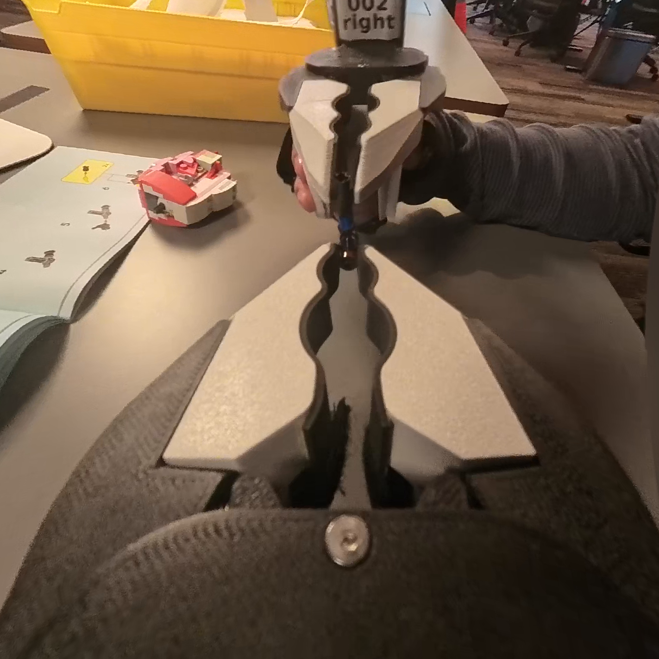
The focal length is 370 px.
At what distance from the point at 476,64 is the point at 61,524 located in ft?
2.79

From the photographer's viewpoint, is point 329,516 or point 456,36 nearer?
point 329,516

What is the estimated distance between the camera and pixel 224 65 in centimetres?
36.2

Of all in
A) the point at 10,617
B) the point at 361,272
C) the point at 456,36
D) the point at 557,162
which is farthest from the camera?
the point at 456,36

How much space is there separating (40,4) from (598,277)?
55.4cm

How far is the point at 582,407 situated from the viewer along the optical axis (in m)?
0.21

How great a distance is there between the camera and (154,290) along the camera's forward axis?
24.2cm

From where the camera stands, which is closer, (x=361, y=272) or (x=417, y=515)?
(x=417, y=515)

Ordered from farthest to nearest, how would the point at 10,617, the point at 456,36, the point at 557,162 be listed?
the point at 456,36 → the point at 557,162 → the point at 10,617

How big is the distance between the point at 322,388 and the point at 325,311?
0.098 ft

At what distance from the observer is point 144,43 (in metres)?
0.34

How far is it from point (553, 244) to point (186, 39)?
0.39 m

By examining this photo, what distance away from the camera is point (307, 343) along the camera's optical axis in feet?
0.29

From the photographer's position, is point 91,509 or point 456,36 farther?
point 456,36

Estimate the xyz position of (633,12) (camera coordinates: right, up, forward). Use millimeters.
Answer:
(2787, 2900, 2894)

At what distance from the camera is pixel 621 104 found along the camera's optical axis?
2796 mm

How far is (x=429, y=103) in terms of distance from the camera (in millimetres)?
162

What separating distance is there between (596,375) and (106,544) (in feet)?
0.83

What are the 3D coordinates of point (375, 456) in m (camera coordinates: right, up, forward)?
(0.023, -0.058, 0.184)

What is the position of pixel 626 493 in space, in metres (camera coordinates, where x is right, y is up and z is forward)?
(0.048, -0.026, 0.060)

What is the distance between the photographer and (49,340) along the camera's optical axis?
214mm

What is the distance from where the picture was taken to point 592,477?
6.2 centimetres

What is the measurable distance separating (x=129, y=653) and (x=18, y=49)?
74.9 centimetres
